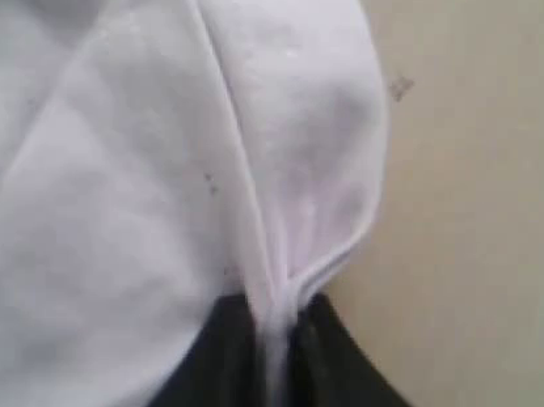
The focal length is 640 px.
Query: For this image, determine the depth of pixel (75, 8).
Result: Roughly 4.8 inches from the viewpoint.
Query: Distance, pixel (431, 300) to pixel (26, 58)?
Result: My estimate is 3.5 inches.
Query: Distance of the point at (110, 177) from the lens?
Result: It's about 4.8 inches away.
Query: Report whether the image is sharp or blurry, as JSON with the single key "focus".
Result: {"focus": "blurry"}
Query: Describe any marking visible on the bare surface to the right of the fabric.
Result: There is a small dark smudge on the surface near the fabric's edge.
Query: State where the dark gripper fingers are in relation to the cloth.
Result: The dark gripper fingers are on either side of a pinched fold of the cloth, at the bottom of the view.
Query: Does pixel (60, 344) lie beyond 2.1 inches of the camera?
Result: yes
